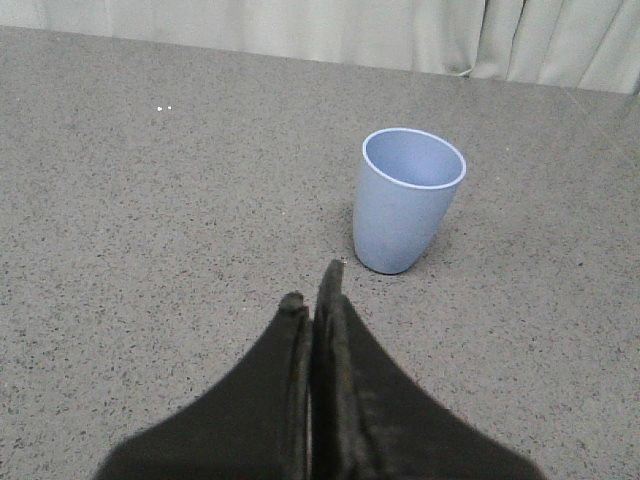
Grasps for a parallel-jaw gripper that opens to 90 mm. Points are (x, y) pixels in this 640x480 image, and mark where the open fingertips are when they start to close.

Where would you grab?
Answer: [[349, 170], [461, 202]]

